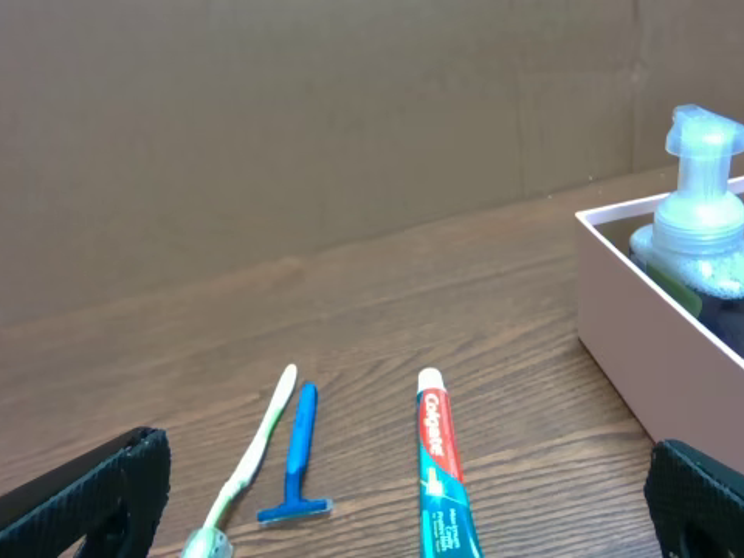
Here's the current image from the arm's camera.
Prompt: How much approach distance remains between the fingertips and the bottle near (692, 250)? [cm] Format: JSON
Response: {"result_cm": 16.5}

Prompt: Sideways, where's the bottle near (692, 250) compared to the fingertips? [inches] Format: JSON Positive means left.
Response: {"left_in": -5.7}

